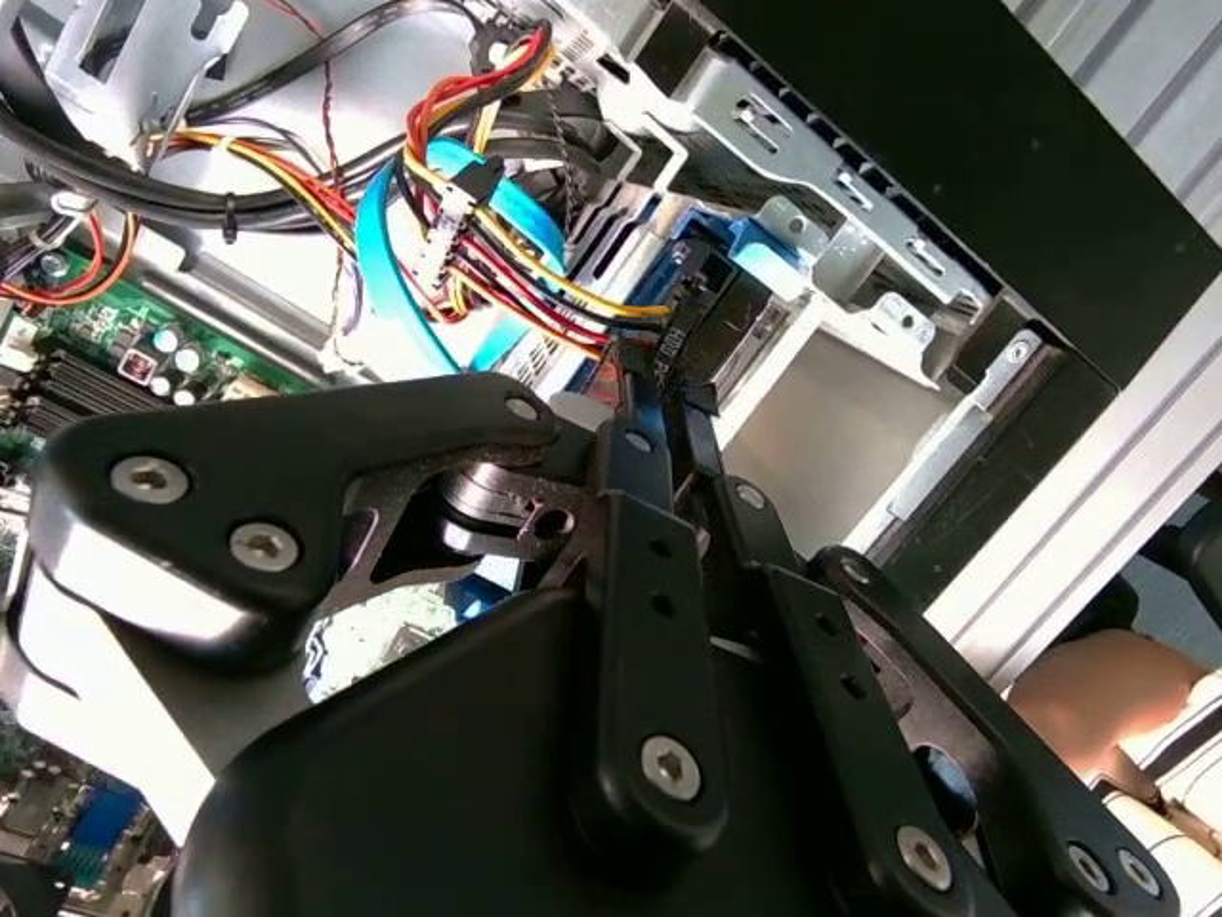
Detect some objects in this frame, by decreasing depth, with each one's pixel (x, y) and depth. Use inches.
1. green circuit board: [102, 329], 10.9 in
2. black cable: [277, 77], 10.5 in
3. black cable: [568, 102], 9.3 in
4. black cable: [358, 172], 9.1 in
5. black cable: [524, 123], 8.8 in
6. black cable: [506, 148], 8.8 in
7. black cable: [113, 184], 8.0 in

